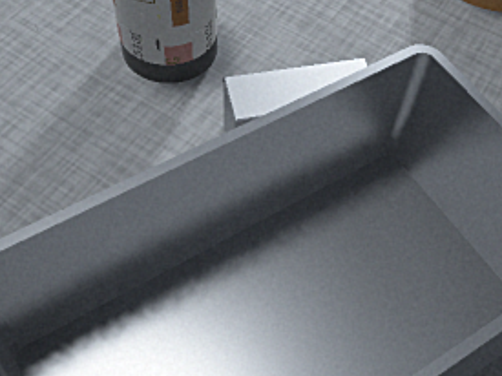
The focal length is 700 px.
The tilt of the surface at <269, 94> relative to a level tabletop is 0°.
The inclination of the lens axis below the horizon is 58°.
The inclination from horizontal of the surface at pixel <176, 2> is 90°.
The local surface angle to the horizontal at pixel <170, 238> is 90°.
